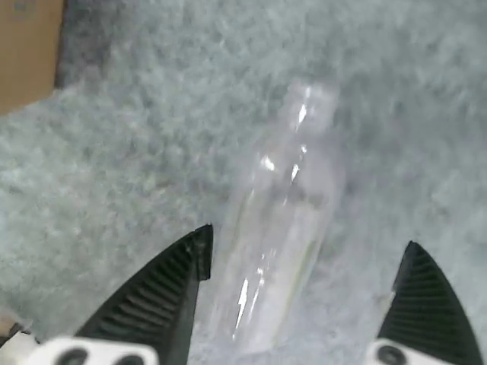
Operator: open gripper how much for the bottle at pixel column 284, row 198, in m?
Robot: 0.050 metres.
